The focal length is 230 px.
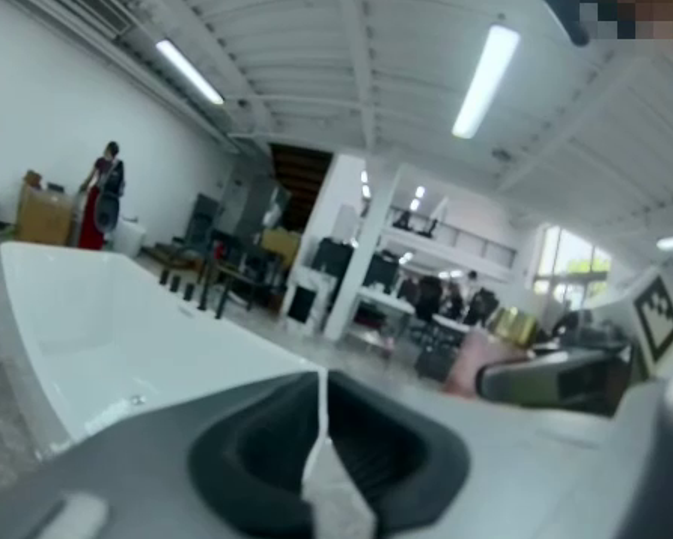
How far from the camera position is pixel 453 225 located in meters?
6.65

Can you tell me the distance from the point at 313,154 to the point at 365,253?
6.982ft

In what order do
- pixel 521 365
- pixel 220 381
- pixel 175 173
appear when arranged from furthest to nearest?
pixel 175 173
pixel 220 381
pixel 521 365

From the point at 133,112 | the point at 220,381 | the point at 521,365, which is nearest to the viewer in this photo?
the point at 521,365

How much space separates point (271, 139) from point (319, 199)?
4.696 feet

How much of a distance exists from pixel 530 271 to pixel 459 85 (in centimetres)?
687.1

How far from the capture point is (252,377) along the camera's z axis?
0.80 metres

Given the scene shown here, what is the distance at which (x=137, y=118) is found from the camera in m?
2.29

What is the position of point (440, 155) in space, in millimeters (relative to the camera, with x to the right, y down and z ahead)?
(1472, -1573, 2830)

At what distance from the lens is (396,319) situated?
292.6 centimetres

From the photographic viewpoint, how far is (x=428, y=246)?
6826 mm

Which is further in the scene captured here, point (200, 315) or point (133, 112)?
point (133, 112)

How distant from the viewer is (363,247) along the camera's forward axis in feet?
9.94

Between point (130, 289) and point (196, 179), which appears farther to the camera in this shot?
point (196, 179)

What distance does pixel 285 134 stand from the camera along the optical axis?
3238 millimetres

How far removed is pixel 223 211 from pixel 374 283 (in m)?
3.99

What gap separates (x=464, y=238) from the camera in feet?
21.88

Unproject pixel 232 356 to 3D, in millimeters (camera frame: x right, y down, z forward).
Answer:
(-417, 357, 837)

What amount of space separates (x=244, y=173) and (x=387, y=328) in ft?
15.36

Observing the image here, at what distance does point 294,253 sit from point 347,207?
1.66m

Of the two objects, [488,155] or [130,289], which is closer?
[130,289]

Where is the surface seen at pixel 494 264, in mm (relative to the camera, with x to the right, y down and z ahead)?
(5036, -128, 6493)

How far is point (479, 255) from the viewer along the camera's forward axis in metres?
6.57
